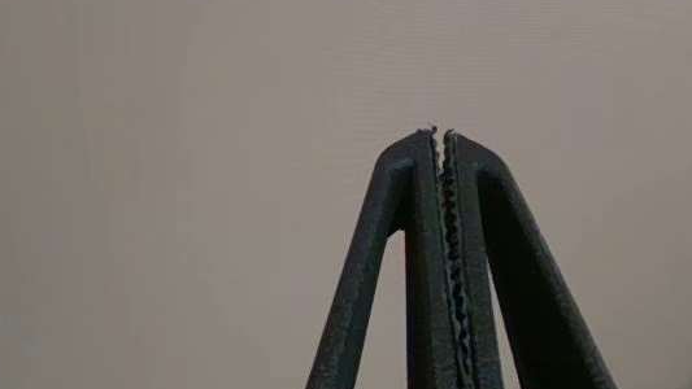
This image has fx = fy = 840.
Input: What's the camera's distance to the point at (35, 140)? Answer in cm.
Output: approx. 53.3 centimeters
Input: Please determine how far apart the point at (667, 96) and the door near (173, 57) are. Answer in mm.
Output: approx. 329 millimeters
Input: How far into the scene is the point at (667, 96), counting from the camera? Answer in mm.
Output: approx. 562 millimeters
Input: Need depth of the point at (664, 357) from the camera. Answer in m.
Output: approx. 0.778 meters
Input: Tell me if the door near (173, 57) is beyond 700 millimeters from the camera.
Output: no
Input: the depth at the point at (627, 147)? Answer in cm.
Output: approx. 59.1 centimeters
